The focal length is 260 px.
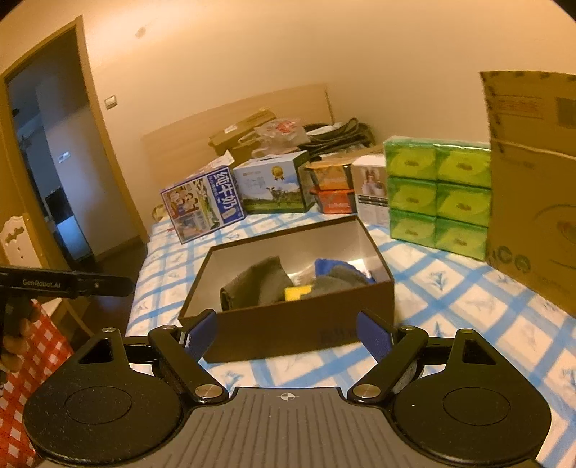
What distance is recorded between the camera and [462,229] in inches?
19.79

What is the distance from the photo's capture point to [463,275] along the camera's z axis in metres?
0.466

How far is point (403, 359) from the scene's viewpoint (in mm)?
70

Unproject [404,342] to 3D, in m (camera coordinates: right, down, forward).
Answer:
(0.039, 0.032, 0.081)

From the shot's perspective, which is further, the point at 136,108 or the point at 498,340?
the point at 136,108

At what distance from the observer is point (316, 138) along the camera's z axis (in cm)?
142.0

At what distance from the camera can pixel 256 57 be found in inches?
60.32

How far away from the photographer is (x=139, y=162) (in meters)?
1.545

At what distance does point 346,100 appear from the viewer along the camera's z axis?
1575 mm

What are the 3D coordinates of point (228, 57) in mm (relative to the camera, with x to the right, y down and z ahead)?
(-408, -1311, 1477)

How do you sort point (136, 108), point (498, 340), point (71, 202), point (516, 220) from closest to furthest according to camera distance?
point (498, 340), point (516, 220), point (136, 108), point (71, 202)

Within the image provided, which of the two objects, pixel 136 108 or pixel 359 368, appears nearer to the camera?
pixel 359 368

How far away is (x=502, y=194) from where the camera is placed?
38.0cm

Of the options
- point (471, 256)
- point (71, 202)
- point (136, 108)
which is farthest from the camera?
point (71, 202)

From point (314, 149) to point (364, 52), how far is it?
68.2 cm

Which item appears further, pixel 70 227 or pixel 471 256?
pixel 70 227

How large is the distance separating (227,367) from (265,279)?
195 mm

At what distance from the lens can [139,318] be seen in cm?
62.4

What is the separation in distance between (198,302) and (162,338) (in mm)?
427

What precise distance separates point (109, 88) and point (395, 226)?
1897 millimetres

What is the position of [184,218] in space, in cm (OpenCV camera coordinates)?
(-39.5, -11.5, 96.9)

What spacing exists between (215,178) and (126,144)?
104.6 centimetres

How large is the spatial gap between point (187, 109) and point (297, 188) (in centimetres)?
116.2
